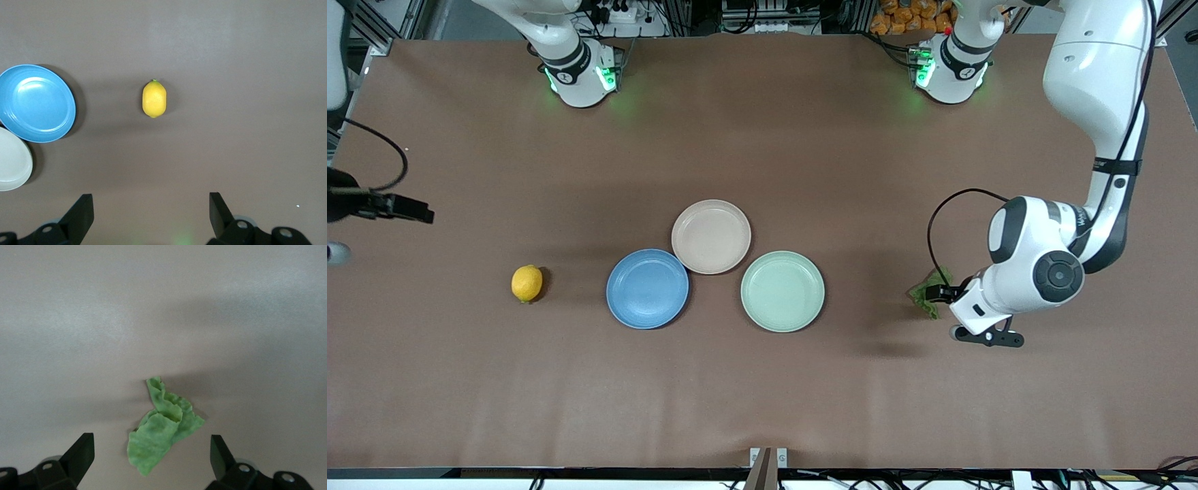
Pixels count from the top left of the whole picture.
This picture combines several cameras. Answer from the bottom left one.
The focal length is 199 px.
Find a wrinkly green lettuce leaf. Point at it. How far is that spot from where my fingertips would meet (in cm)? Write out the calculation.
Where the fingertips would meet: pixel (152, 444), depth ≈ 16.4 cm
Wrinkly green lettuce leaf: pixel (162, 433), depth ≈ 24.6 cm
Forward = object depth - fingertip depth = 24.6 - 16.4 = 8.2 cm
Right of the fingertips ≈ 0.7 cm
Down from the fingertips ≈ 1.7 cm
Total distance = √(forward² + right² + down²) = √(8.2² + 0.7² + 1.7²) = 8.4 cm
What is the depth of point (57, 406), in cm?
25.5
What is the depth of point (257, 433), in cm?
27.3
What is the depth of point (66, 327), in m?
0.23
